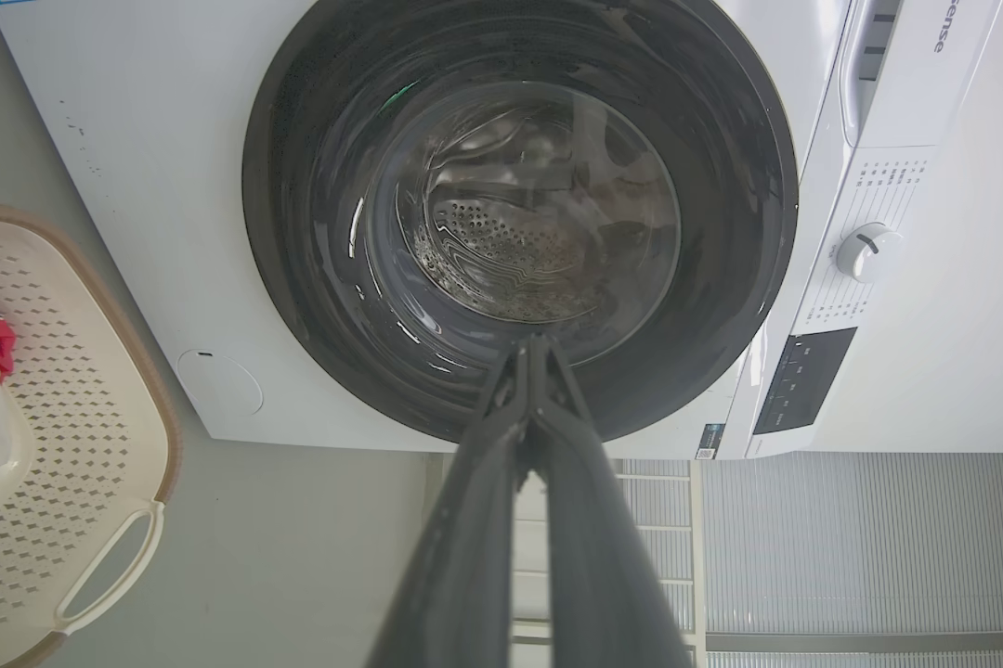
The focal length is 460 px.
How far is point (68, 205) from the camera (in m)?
0.45
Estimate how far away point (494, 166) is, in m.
0.47
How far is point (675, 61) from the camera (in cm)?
33.6
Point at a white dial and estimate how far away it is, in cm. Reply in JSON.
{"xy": [869, 251], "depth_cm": 42.7}
